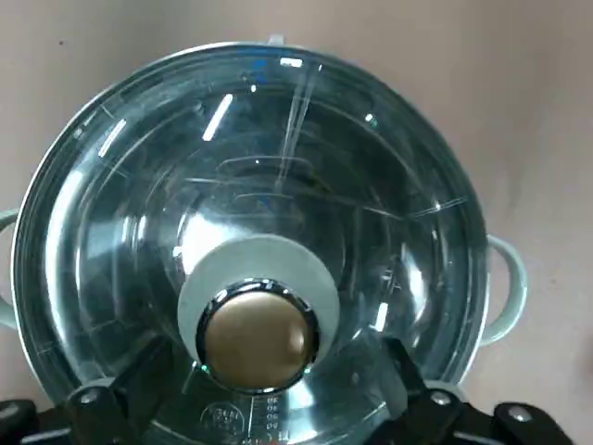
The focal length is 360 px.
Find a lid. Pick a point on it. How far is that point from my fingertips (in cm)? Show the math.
Where the fingertips would meet: at (279, 344), depth ~ 15.6 cm
Lid: at (250, 204), depth ~ 18.4 cm
Forward = object depth - fingertip depth = 18.4 - 15.6 = 2.8 cm
Right of the fingertips ~ -1.6 cm
Down from the fingertips ~ -6.3 cm
Straight-line distance = sqrt(forward**2 + right**2 + down**2) = sqrt(2.8**2 + (-1.6)**2 + (-6.3)**2) = 7.1 cm
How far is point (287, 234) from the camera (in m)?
0.186
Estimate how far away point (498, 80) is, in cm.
31.4
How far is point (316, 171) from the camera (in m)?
0.184
